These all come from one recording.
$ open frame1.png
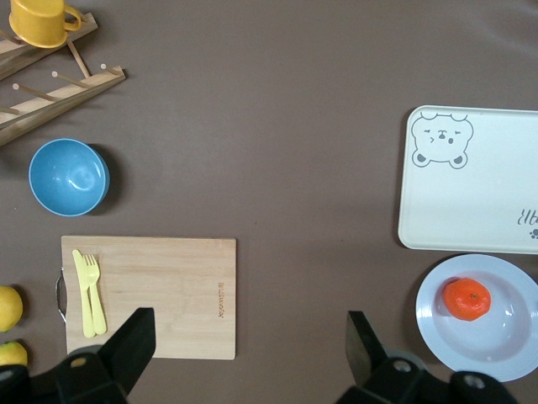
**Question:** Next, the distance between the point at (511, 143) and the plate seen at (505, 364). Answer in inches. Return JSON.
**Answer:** {"estimate_in": 16.8}

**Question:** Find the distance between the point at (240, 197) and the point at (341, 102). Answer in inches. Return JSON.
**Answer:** {"estimate_in": 10.1}

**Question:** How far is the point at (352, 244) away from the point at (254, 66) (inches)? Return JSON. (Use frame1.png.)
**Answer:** {"estimate_in": 14.9}

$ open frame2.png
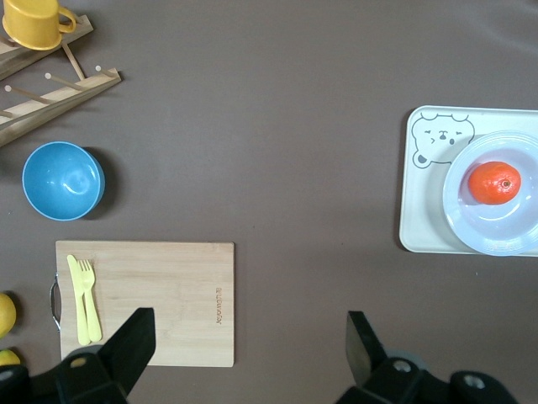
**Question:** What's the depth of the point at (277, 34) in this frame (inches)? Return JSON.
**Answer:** {"estimate_in": 22.8}

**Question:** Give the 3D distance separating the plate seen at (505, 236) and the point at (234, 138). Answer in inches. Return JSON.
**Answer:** {"estimate_in": 21.0}

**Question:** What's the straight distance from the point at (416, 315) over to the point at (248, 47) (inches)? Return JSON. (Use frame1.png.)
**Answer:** {"estimate_in": 23.4}

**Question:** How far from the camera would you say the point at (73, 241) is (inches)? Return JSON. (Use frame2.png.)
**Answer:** {"estimate_in": 23.6}

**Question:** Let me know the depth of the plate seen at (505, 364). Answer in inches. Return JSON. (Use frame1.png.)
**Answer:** {"estimate_in": 24.8}

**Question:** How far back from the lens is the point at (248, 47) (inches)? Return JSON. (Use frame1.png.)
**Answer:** {"estimate_in": 23.1}

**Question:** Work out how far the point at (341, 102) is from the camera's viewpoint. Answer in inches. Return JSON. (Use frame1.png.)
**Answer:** {"estimate_in": 23.5}

